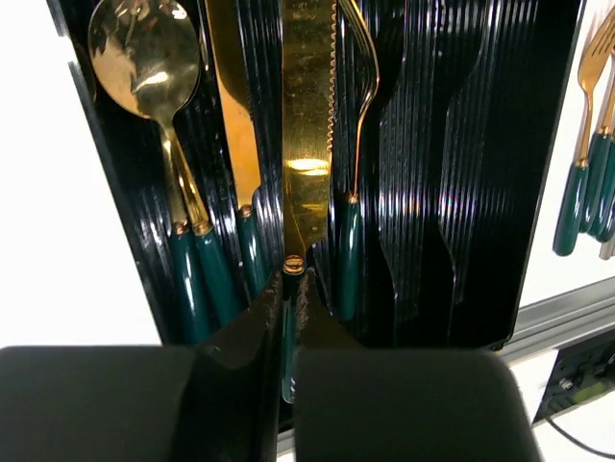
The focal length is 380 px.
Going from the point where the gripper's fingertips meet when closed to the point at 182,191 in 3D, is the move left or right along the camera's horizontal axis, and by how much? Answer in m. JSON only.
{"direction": "left", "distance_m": 0.053}

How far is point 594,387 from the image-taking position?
0.439 m

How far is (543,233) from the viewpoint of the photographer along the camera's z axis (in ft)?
1.009

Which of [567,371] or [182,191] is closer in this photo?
[182,191]

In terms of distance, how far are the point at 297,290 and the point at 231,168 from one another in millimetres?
90

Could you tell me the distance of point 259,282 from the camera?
0.211 metres

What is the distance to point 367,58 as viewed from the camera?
17.9 cm

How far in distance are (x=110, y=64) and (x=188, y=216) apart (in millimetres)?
74

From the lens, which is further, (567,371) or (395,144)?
(567,371)

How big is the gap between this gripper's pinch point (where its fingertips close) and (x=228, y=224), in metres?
0.063

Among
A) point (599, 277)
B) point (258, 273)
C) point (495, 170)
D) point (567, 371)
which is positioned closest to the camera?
point (258, 273)

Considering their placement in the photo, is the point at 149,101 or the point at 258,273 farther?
the point at 258,273

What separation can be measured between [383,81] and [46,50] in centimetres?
14.8

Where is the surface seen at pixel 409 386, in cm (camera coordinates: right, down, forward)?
(0.9, 1.3, 3.2)

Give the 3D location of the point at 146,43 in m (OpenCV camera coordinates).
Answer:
(-0.058, -0.069, 0.135)

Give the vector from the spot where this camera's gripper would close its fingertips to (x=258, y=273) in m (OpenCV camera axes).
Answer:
(-0.021, 0.005, 0.059)

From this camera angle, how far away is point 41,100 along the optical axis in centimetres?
15.7

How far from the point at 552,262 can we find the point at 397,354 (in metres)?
0.359

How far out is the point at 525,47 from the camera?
0.669 ft

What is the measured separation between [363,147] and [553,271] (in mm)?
239

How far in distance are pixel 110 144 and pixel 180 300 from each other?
0.302ft

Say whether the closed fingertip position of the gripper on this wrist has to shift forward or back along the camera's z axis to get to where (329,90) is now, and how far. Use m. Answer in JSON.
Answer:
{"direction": "back", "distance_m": 0.032}

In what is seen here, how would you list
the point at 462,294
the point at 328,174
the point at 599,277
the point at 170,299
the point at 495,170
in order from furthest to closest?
1. the point at 599,277
2. the point at 462,294
3. the point at 495,170
4. the point at 170,299
5. the point at 328,174

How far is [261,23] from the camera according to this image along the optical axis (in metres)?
0.168

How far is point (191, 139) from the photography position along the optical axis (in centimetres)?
17.6

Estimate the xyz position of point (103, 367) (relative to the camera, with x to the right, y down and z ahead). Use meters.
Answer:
(-0.018, 0.012, 0.033)

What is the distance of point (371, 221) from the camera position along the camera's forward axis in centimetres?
23.5
